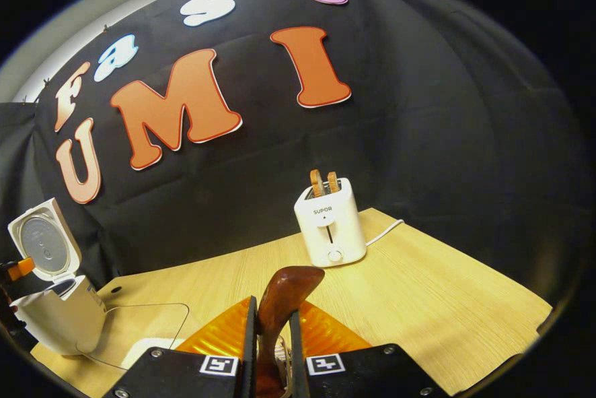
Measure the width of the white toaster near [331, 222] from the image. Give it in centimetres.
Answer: 12.9 cm
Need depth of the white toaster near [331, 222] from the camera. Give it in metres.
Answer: 0.430 m
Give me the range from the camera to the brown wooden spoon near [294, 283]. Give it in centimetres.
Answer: 10.3 cm
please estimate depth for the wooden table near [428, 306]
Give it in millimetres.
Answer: 237 mm
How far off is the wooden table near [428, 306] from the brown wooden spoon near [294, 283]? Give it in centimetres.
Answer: 31.2 cm
